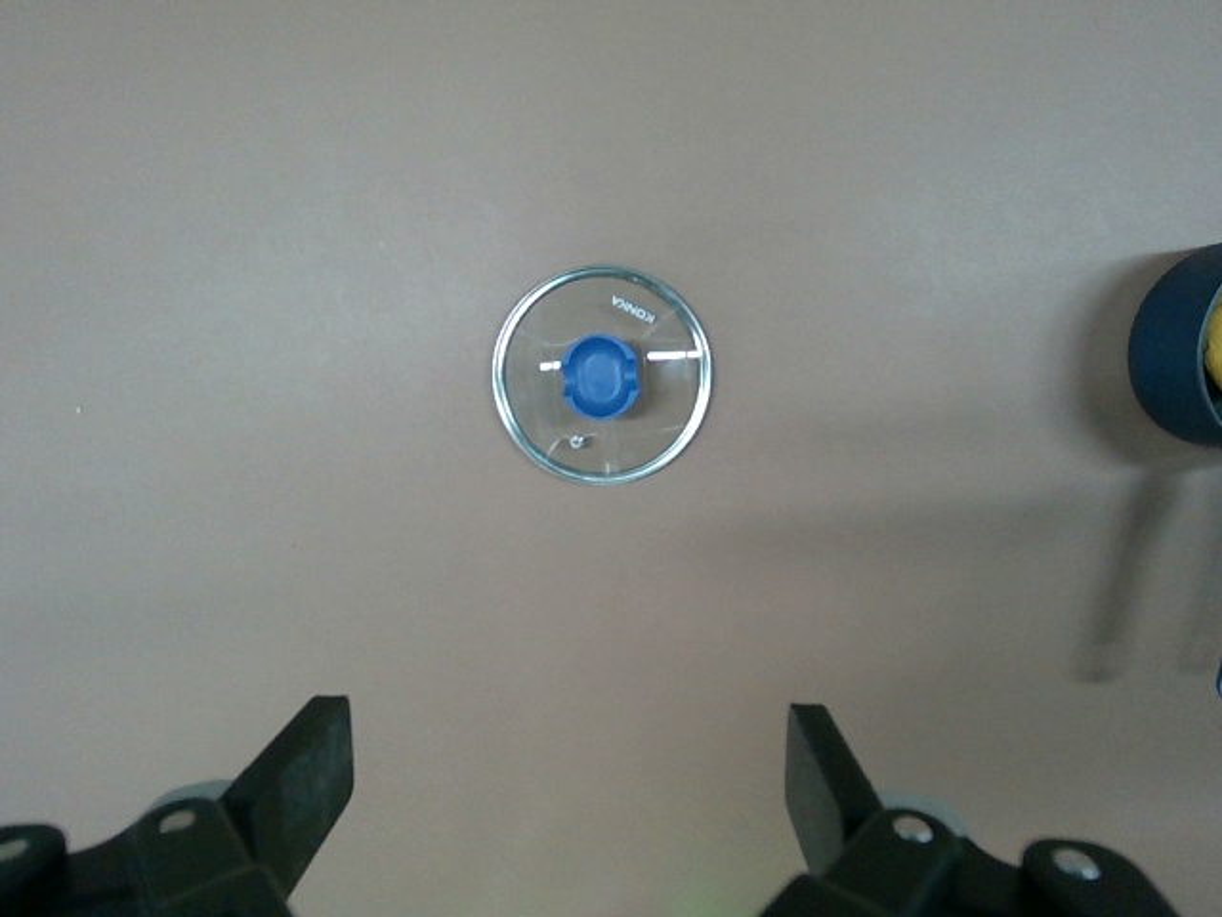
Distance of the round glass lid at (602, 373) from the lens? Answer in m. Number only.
0.537
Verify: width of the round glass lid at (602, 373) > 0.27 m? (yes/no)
no
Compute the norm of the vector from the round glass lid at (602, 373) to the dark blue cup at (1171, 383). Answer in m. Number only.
0.413
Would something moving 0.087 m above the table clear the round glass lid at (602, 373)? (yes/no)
yes
